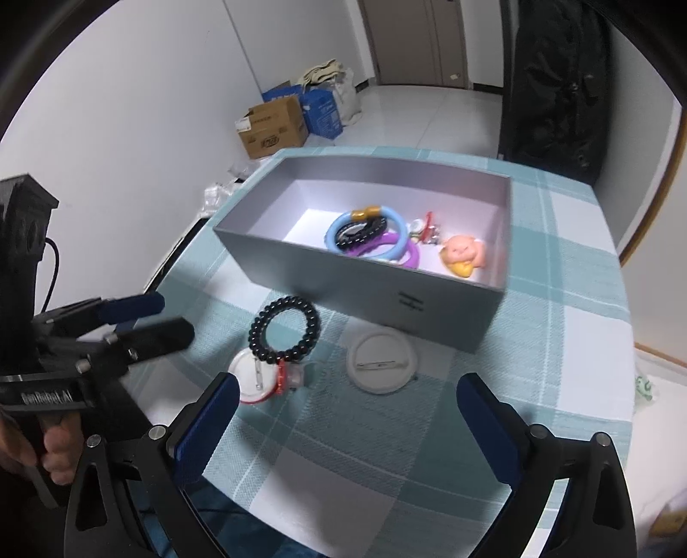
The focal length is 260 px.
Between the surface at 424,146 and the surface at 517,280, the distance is 117 cm.
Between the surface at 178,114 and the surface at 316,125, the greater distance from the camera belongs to the surface at 316,125.
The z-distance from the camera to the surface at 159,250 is 85 cm.
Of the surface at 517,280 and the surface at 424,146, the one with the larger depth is the surface at 424,146.
